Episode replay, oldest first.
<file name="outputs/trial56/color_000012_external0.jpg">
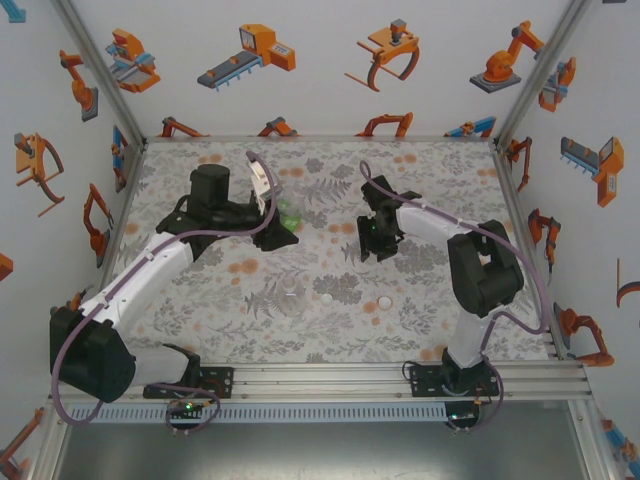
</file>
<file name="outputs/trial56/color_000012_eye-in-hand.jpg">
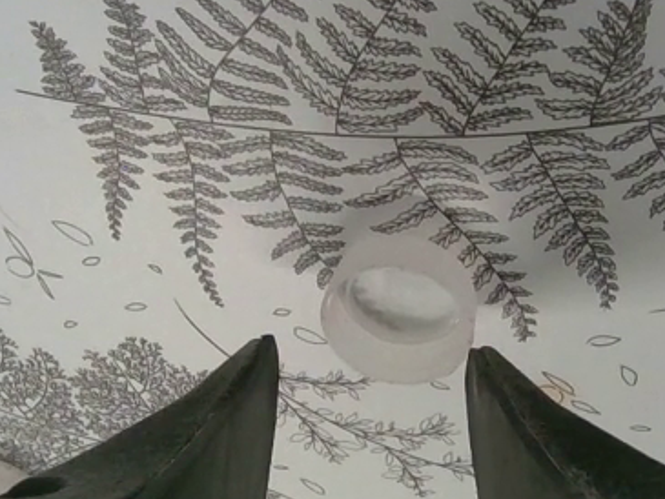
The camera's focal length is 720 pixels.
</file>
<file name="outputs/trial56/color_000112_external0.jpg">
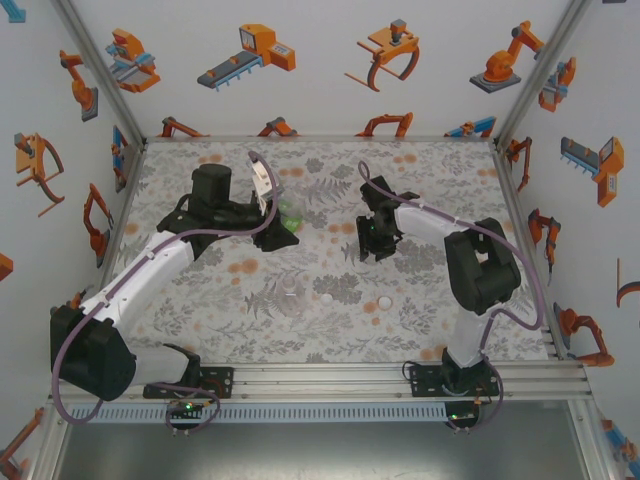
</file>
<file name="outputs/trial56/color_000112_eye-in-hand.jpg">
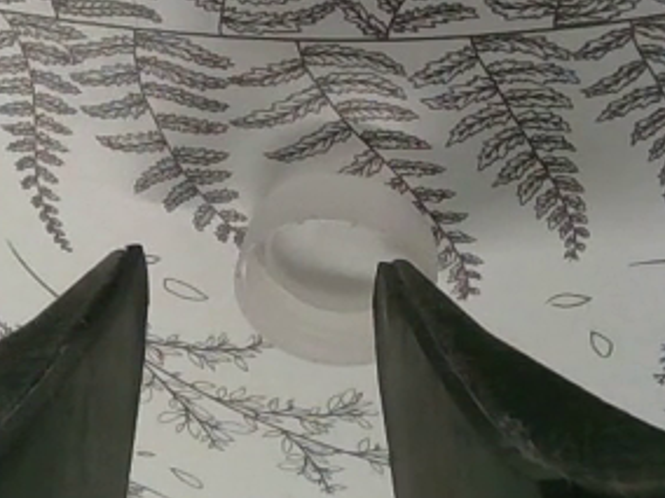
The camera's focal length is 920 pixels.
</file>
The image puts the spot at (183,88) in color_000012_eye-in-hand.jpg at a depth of 141mm.
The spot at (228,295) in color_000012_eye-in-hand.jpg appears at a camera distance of 170mm.
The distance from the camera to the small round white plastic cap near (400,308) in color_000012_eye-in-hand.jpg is 162mm.
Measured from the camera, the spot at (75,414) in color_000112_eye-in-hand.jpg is 94mm away.
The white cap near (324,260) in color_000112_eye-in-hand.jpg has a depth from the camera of 160mm.
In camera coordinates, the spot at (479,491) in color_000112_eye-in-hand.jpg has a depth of 76mm.
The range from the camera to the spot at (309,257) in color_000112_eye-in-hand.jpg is 160mm.
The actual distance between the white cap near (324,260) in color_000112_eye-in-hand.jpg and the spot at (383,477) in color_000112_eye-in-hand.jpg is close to 63mm.
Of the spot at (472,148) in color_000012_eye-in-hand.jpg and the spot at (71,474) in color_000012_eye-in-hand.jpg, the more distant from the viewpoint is the spot at (472,148) in color_000012_eye-in-hand.jpg.
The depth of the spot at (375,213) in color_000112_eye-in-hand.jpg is 152mm.
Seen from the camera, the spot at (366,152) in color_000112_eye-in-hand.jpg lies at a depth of 145mm.
